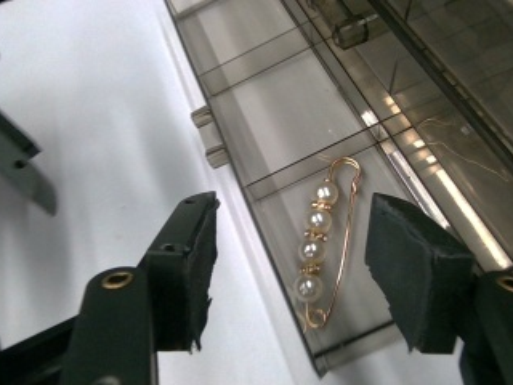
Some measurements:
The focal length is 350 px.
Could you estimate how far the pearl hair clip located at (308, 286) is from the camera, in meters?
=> Approximately 0.149 meters.
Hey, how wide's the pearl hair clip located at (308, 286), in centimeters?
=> Approximately 2.0 centimeters.
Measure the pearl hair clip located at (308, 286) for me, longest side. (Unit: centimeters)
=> Approximately 7.9 centimeters.
